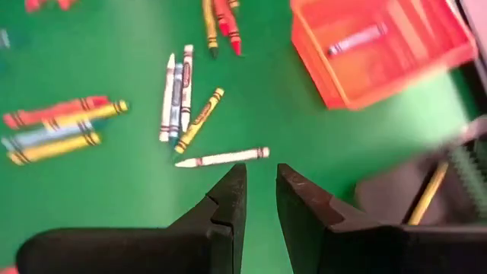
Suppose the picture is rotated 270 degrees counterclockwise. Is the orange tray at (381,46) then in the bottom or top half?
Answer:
Bottom
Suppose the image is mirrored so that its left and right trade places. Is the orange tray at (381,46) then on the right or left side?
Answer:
Left
